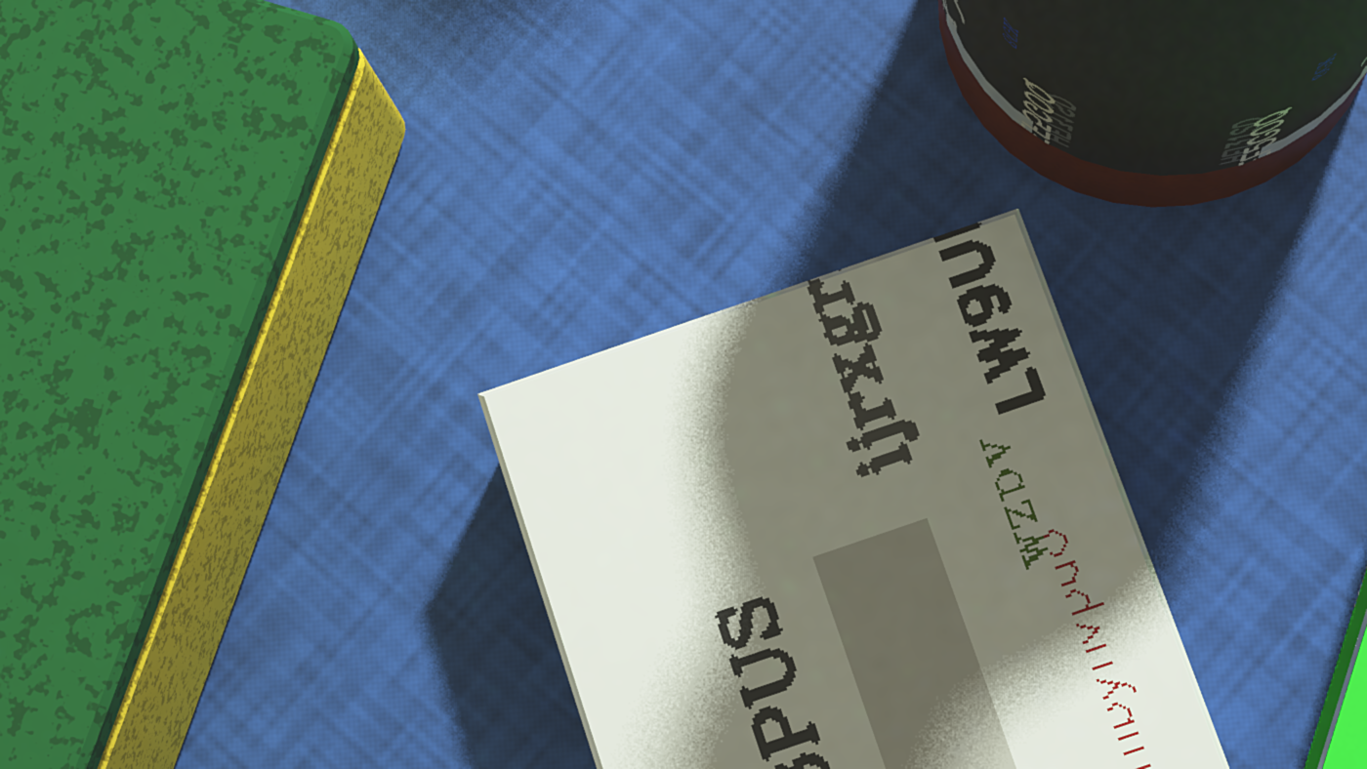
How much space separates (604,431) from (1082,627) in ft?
0.207

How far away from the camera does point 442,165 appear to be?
36.8 centimetres

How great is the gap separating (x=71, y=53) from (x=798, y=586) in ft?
0.375

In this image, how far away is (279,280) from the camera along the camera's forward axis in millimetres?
335

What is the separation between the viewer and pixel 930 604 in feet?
1.049

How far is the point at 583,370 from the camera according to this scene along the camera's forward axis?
0.330 m

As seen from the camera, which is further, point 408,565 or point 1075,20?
point 408,565

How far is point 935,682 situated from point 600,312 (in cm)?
7.5

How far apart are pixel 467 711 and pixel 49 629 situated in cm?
5.9

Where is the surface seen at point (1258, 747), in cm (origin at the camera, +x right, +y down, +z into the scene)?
(7.4, 4.7, 34.0)

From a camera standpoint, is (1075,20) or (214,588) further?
(214,588)

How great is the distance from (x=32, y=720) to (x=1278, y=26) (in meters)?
0.166

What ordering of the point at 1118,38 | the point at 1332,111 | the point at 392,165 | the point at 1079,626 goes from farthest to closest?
the point at 392,165 > the point at 1332,111 > the point at 1079,626 > the point at 1118,38

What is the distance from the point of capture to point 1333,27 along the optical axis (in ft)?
0.977

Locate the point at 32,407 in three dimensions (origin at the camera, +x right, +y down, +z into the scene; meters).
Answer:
(-0.080, 0.003, 0.326)

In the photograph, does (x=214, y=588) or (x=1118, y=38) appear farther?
(x=214, y=588)

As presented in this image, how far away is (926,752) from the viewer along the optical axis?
0.316 meters

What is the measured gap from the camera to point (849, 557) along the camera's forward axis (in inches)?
12.67

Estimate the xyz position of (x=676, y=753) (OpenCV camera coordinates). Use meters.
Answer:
(-0.001, 0.045, 0.319)

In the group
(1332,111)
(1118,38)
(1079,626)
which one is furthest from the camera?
(1332,111)

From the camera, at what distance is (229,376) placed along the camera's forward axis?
32.6 centimetres

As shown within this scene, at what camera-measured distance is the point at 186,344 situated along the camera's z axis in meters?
0.326
